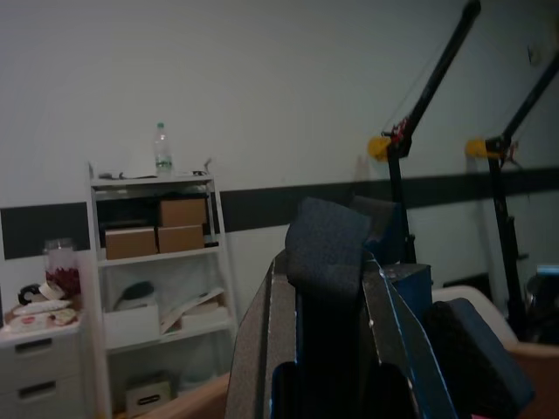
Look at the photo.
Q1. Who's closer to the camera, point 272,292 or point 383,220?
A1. point 272,292

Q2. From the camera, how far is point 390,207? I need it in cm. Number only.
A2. 14.0

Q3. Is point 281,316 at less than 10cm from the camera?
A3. yes

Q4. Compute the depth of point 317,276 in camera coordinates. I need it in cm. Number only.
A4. 7.5

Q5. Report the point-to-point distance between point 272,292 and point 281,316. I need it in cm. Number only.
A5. 0.5

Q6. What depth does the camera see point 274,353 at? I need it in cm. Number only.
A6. 6.5

